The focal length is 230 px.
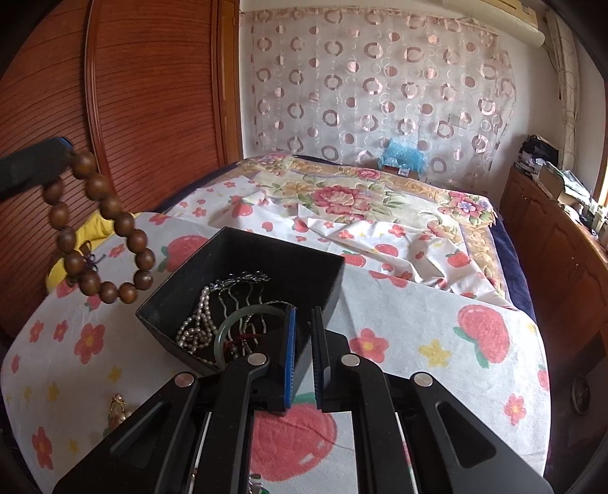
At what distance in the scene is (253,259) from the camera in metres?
0.231

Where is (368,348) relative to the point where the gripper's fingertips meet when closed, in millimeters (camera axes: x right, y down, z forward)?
(56, 44, 59)

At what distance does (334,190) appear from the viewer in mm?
1071

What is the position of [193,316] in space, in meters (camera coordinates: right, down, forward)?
(-0.105, 0.058, 0.204)

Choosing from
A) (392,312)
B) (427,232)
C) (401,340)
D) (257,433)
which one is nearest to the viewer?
(257,433)

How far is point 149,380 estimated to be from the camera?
0.502 feet

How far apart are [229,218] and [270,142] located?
165.1 cm

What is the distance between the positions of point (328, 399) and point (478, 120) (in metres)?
2.069

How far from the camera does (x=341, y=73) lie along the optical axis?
1433 millimetres

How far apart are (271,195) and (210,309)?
2.853 ft

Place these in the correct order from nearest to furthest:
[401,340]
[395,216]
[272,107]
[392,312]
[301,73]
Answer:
[401,340], [392,312], [395,216], [301,73], [272,107]

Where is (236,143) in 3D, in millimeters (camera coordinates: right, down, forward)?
(-645, -1092, 2015)

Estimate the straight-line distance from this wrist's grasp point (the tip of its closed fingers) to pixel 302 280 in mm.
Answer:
88

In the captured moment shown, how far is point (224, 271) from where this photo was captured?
23.9 centimetres

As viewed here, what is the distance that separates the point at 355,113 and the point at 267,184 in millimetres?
1147

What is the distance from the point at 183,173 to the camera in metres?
0.993

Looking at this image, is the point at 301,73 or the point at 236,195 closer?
the point at 236,195

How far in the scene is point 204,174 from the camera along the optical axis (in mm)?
1133

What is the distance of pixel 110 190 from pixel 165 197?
0.303m

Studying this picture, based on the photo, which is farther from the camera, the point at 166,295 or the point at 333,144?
the point at 333,144

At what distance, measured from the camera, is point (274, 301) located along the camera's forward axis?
219 millimetres

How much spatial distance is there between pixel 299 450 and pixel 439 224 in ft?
3.225

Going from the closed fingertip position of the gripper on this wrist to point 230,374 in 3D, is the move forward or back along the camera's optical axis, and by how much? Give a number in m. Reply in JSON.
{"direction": "back", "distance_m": 0.060}

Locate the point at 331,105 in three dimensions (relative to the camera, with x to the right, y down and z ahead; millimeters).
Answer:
(233, -1239, 1638)

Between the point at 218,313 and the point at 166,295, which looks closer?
the point at 166,295

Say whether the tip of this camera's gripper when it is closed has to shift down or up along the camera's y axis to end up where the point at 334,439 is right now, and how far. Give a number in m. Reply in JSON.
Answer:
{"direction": "down", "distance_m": 0.095}

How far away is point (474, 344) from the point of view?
17.8cm
